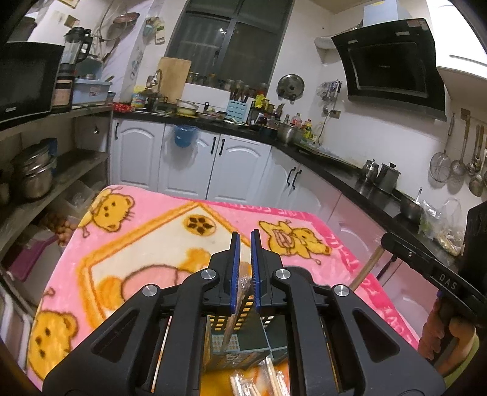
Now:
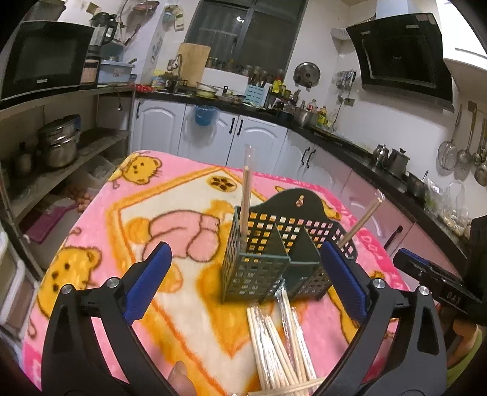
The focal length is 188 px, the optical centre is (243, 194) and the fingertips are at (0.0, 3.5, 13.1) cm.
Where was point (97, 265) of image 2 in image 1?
[75, 333]
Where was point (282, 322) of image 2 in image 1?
[267, 389]
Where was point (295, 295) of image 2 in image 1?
[281, 360]
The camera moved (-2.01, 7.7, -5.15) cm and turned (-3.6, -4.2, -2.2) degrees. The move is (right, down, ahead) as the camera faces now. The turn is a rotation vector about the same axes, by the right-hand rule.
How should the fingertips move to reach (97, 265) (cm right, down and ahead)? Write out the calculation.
In image 1: (75, 333)
Lens distortion: too large to triangulate
Depth by eye ~ 20.8 cm
Right of the camera ~ -22.4 cm
Down from the camera ~ 10.9 cm
From the fingertips = (right, down, depth) - fingertips = (-22.4, 10.9, 20.8) - (0.0, 3.5, 13.1) = (-22.4, 7.4, 7.7) cm
Would the fingertips close on that exact spot? no
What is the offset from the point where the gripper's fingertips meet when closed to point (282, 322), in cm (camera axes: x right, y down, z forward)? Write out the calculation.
In image 1: (267, 389)
Lens distortion: too large to triangulate
Depth by eye ~ 22.3 cm
Right of the camera ~ 5.6 cm
Down from the camera ~ 18.7 cm
From the fingertips = (right, down, depth) - fingertips = (5.6, 18.7, 22.3) - (0.0, 3.5, 13.1) = (5.6, 15.2, 9.2) cm
Would the fingertips close on that exact spot? no
